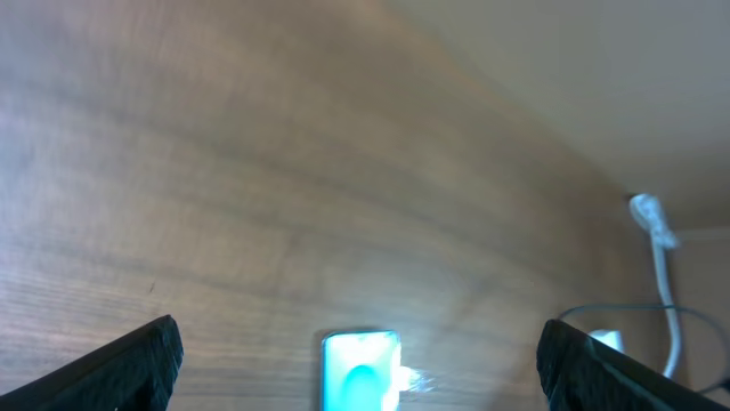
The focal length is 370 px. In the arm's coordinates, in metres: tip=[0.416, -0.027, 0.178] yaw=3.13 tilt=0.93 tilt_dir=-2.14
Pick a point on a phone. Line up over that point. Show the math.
Phone: pixel (361, 353)
Going straight down, the gripper lands at: (197, 323)
Gap right in the picture ≈ 0.126 m
Gap up in the picture ≈ -0.023 m
Picture right, in the arm's axes = (cos(yaw), sin(yaw)) = (cos(3.13), sin(3.13)) = (-1.000, 0.012)
Picture up, in the arm's axes = (-sin(yaw), cos(yaw)) = (-0.012, -1.000)
Move = gap right × picture right + gap up × picture up = 0.126 × (-1.000, 0.012) + (-0.023) × (-0.012, -1.000) = (-0.126, 0.025) m
Goal = tip + move = (0.416, -0.027) + (-0.126, 0.025) = (0.290, -0.002) m
Length of the move = √((-0.126)² + 0.025²) = 0.128 m
Lined up before moving (within 0.02 m)? 0.128 ≥ 0.02, so no
